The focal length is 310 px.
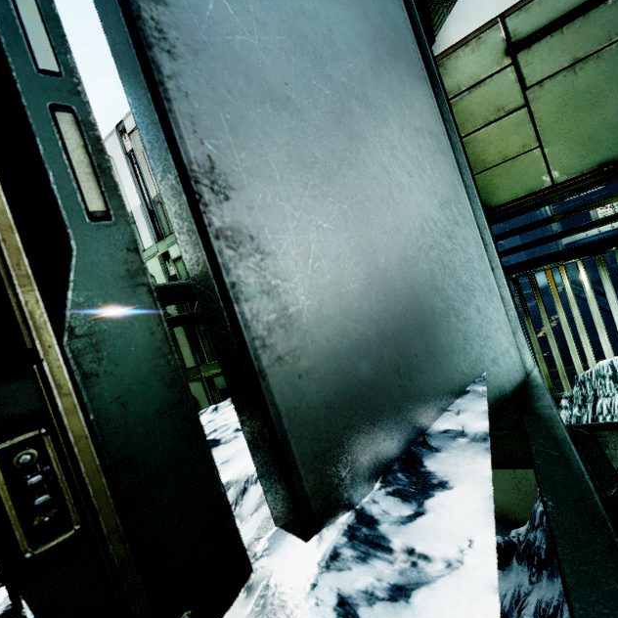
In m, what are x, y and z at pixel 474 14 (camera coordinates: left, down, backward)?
(-1.69, -3.01, -3.19)

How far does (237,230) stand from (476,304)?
4.26ft

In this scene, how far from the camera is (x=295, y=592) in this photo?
0.64 metres

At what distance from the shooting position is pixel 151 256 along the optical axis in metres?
6.42

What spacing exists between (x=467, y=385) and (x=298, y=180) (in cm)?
110

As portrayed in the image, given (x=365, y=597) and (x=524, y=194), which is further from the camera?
(x=524, y=194)

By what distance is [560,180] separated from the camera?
10.2ft

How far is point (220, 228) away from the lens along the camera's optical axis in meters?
0.77

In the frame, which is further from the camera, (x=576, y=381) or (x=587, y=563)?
(x=576, y=381)

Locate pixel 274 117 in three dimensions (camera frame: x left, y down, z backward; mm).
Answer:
(106, -585, -956)

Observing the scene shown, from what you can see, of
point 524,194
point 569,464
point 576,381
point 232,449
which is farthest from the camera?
point 524,194

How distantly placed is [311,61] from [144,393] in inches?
48.1

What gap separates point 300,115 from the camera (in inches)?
40.7

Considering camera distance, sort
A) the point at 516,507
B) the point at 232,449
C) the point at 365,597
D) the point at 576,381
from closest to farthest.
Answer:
the point at 365,597 → the point at 232,449 → the point at 576,381 → the point at 516,507

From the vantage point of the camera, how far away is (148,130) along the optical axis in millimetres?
788

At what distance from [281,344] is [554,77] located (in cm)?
400

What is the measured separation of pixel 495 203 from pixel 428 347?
117 inches

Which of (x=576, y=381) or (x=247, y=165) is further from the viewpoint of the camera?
(x=576, y=381)

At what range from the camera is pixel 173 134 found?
74 centimetres

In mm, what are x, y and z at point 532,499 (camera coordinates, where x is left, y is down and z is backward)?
(-2666, 2266, -3741)

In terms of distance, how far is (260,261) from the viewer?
823 mm

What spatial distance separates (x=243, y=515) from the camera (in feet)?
3.97

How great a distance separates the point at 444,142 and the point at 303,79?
1007 millimetres
